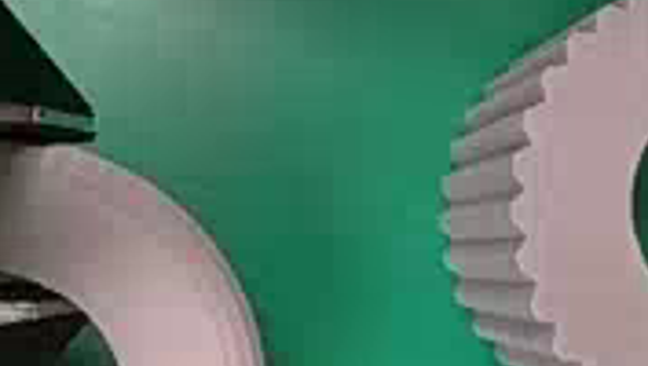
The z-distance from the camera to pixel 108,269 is 5.9 in.
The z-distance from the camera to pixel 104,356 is 7.8 in.
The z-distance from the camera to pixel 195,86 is 8.1 in.
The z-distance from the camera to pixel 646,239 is 8.5 in.
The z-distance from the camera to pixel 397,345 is 8.1 in.
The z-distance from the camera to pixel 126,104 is 8.0 in.
